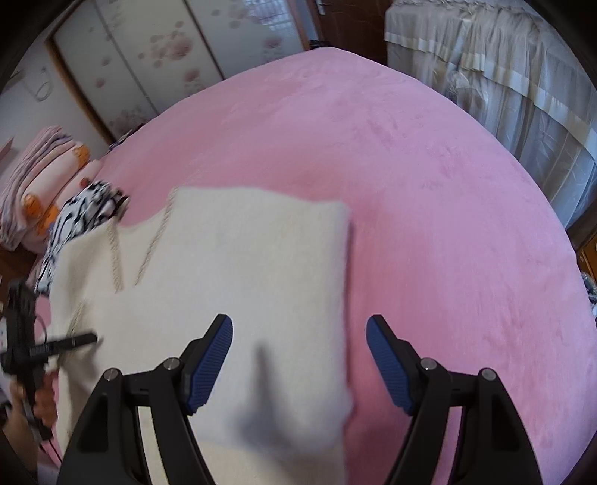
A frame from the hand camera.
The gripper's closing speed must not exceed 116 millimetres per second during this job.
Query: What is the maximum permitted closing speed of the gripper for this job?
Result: The maximum permitted closing speed is 116 millimetres per second.
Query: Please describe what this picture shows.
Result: The picture shows a bedroom in which a cream-coloured fabric item lies on a pink bed, with black gripper jaws in the foreground and a second, hand-held device at the left.
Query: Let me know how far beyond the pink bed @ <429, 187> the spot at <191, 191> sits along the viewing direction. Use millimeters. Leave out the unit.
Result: 84
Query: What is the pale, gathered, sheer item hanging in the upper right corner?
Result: A curtain
